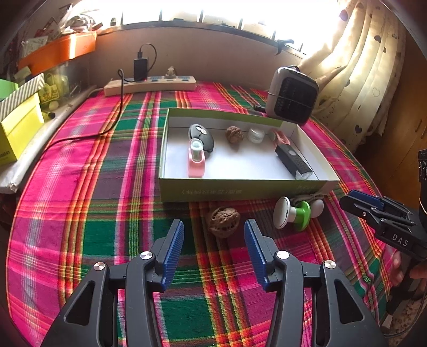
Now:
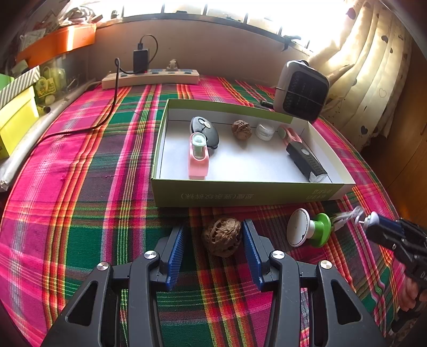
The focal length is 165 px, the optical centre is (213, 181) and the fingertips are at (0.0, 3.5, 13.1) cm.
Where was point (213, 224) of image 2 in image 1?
[209, 213]
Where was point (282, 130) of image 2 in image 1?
[272, 133]
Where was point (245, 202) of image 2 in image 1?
[237, 197]
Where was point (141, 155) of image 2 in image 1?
[146, 158]
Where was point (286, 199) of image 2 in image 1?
[273, 194]
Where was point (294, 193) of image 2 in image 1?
[281, 189]
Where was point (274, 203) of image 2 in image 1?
[263, 198]
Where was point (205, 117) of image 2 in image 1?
[201, 124]
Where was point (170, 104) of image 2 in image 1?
[171, 113]
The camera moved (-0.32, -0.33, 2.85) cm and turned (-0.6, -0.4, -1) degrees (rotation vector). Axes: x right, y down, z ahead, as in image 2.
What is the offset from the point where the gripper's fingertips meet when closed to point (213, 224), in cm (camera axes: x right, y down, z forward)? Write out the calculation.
Same point in image 1: (209, 213)
Lens distortion: small
Without the rotation = (209, 213) rotated by (0.6, 0.4, 1) degrees = (210, 211)
Shift in y = 211 - 224 = -13 px
Pixels from centre = 211 - 181 = 30 px
Depth = (focal length * move down - pixels from centre * move ahead) / shift = (165 * (-0.33) - 30 * 2.85) / (-13) = (-54.45 - 85.5) / (-13) = -139.95 / (-13) = 10.8 cm
Right of the camera = (x - centre x) * depth / focal length = (213 - 213) * 10.8 / 165 = 0.0 cm
Down from the camera = (y - centre y) * depth / focal length = (224 - 181) * 10.8 / 165 = 2.8 cm
From the fingertips = (right, down, depth) - fingertips = (0.0, 2.8, 10.8) - (0.0, 3.5, 13.1) = (0.0, -0.7, -2.3) cm
Would the fingertips close on that exact spot? maybe
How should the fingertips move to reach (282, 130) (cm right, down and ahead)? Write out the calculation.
Same point in image 1: (272, 133)
Lens distortion: too large to triangulate
Depth: about 24.1 cm
Right of the camera: about 11.2 cm
Down from the camera: about -8.2 cm
From the fingertips = (right, down, depth) - fingertips = (11.2, -8.2, 24.1) - (0.0, 3.5, 13.1) = (11.2, -11.7, 11.0) cm
Would the fingertips close on that exact spot? no
